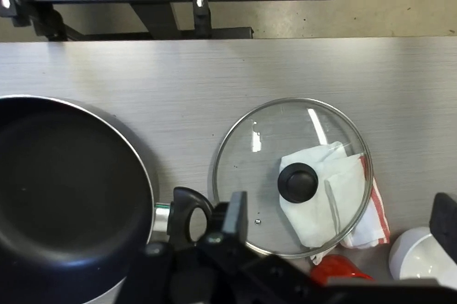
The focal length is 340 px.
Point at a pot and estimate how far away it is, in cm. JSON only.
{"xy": [62, 184], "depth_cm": 46.8}
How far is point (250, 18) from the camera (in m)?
1.281
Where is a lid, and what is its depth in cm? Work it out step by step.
Position in the image: (256, 170)
Endpoints: (249, 112), (340, 239)
Span in the image = √((340 - 249)² + (239 - 112)²) = 156 px
Actual span ≈ 24.4 cm
Distance = focal length · actual span / span in the image = 340 · 24.4 / 156 = 53.2 cm
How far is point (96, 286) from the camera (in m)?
0.431
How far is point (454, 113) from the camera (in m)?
0.568
